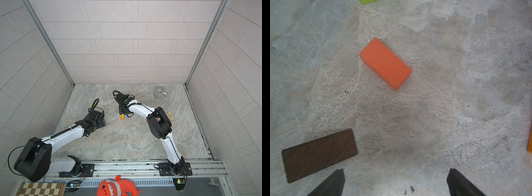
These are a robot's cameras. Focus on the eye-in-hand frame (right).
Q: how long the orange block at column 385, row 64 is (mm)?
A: 62 mm
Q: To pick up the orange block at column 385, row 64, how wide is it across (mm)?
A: 32 mm
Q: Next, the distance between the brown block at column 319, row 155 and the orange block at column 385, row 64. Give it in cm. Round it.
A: 12 cm
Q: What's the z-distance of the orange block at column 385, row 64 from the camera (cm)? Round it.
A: 15 cm
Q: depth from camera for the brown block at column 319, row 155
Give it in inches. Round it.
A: 5 in
